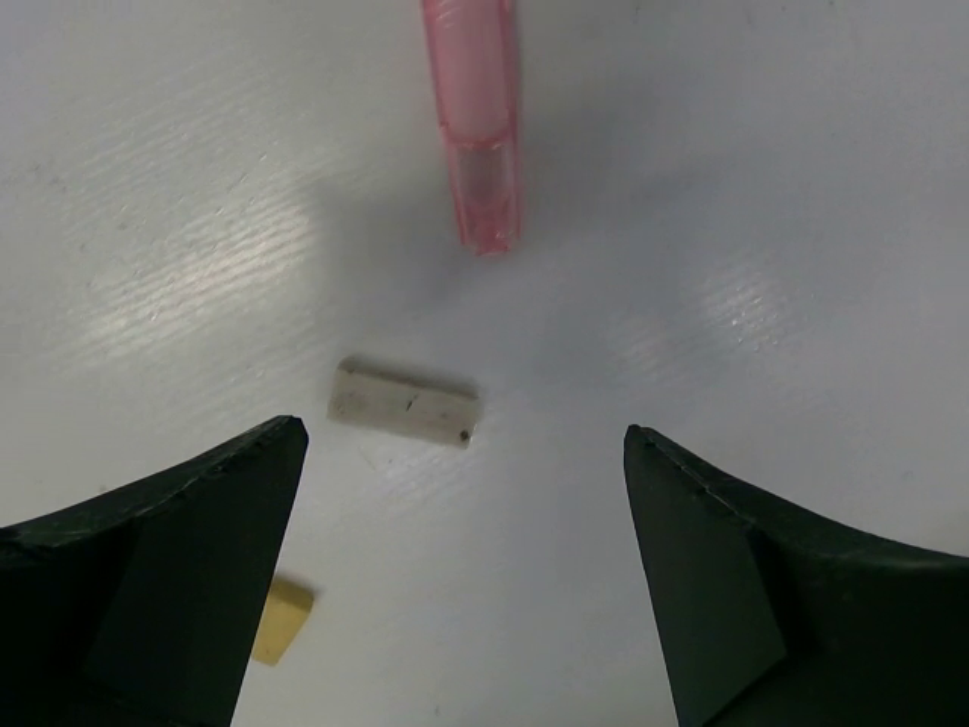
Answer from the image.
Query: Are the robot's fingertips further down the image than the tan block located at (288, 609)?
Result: No.
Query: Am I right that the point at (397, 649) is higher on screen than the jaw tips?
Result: No.
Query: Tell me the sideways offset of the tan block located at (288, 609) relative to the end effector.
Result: 74 millimeters to the left.
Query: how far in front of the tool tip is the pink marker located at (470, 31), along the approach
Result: 111 millimeters.
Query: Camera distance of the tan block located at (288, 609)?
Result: 241 millimeters.
